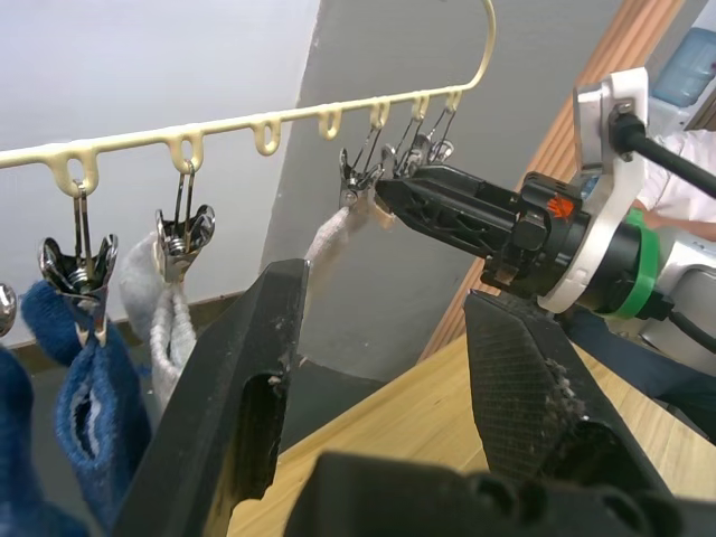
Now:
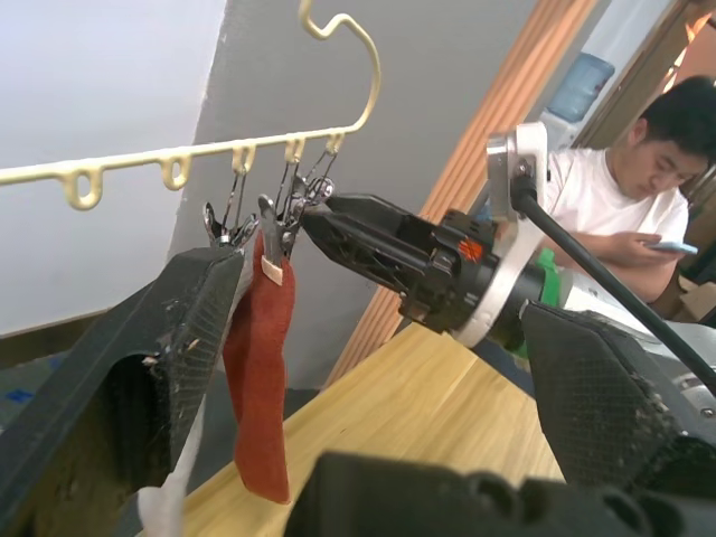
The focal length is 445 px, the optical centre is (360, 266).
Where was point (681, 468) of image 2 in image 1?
on the gripper
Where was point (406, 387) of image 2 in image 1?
hidden
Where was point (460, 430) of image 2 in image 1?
hidden
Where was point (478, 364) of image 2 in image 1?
hidden
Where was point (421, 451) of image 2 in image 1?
hidden
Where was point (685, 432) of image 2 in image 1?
on the gripper
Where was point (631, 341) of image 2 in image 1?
on the gripper
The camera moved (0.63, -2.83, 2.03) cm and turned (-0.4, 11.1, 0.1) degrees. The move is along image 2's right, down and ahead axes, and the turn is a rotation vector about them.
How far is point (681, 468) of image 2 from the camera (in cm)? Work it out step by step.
Same point in image 1: it moves with the camera, so can't triangulate
Depth: about 6.0 cm
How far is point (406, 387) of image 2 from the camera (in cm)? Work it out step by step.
Same point in image 1: hidden, so can't triangulate
Depth: about 52.1 cm
